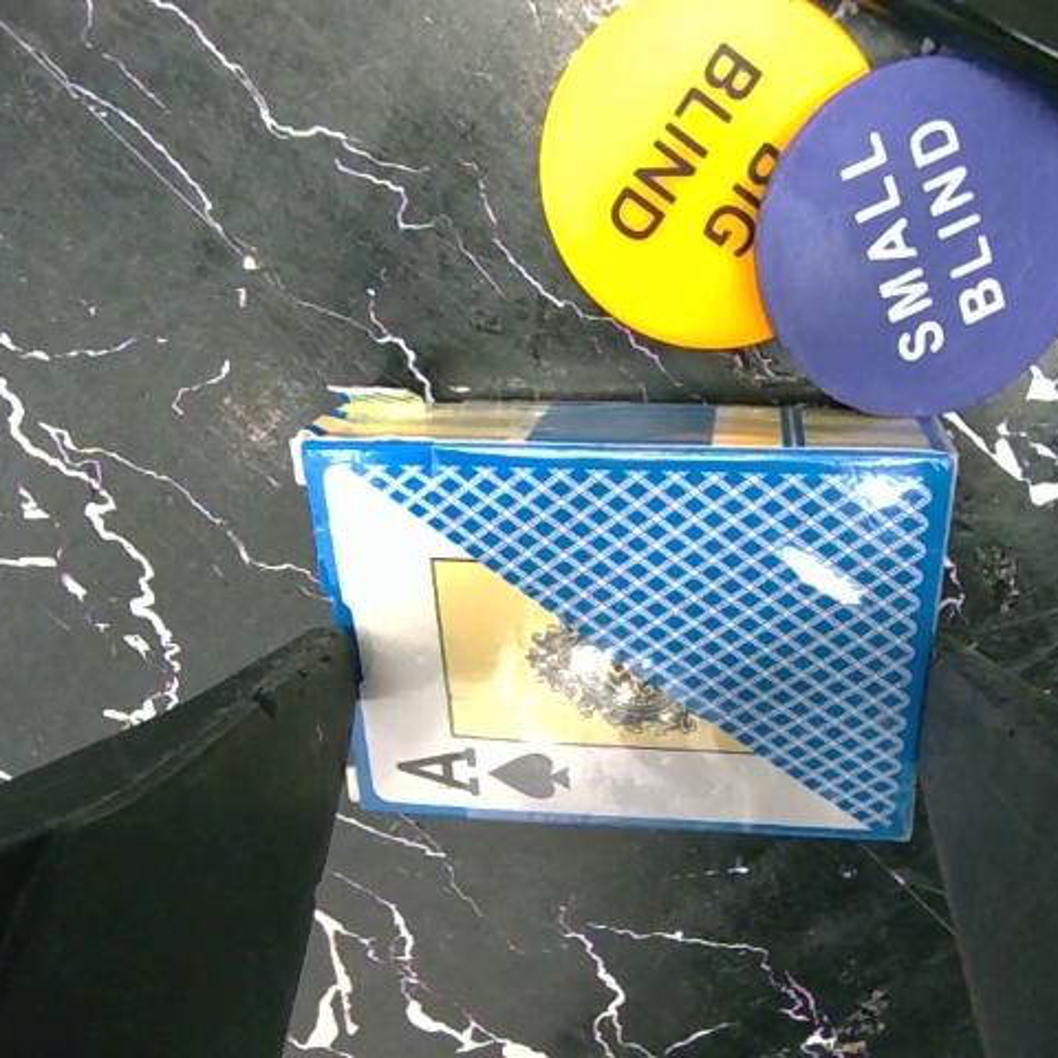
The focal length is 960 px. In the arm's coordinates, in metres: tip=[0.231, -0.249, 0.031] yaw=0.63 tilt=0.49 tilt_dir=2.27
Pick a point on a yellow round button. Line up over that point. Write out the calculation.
Yellow round button: pixel (702, 78)
Going straight down, the gripper lands at: (633, 651)
Offset right in the image ≈ 0.009 m
Offset up in the image ≈ 0.082 m
Image right, in the arm's axes = (cos(yaw), sin(yaw)) = (cos(0.63), sin(0.63)) = (0.808, 0.589)
Image up, in the arm's axes = (-sin(yaw), cos(yaw)) = (-0.589, 0.808)
Move = offset right × image right + offset up × image up = 0.009 × (0.808, 0.589) + 0.082 × (-0.589, 0.808) = (-0.041, 0.072) m
Goal = tip + move = (0.231, -0.249) + (-0.041, 0.072) = (0.190, -0.177) m
Distance to move = √((-0.041)² + 0.072²) = 0.083 m
Lined up before moving (within 0.02 m)? 0.083 ≥ 0.02, so no
